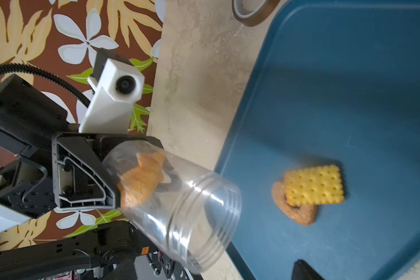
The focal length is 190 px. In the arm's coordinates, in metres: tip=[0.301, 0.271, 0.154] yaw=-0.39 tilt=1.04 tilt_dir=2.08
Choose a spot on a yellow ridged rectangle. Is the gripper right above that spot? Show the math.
Yellow ridged rectangle: at (312, 185)
Going straight down, the gripper lands at: (331, 231)
Gap right in the picture ~ -0.006 m
Gap up in the picture ~ 0.040 m
Picture right, in the arm's axes = (cos(yaw), sin(yaw)) = (cos(-0.39), sin(-0.39)) = (0.925, -0.380)
Picture up, in the arm's axes = (-sin(yaw), cos(yaw)) = (0.380, 0.925)
Move = gap right * picture right + gap up * picture up = -0.006 * (0.925, -0.380) + 0.040 * (0.380, 0.925) = (0.010, 0.039) m
New position = tip + move = (0.301, 0.271) + (0.010, 0.039) = (0.311, 0.310) m
Length of the move = sqrt(0.010**2 + 0.039**2) = 0.040 m
Lined up (within 0.02 m)? 0.040 >= 0.02, so no
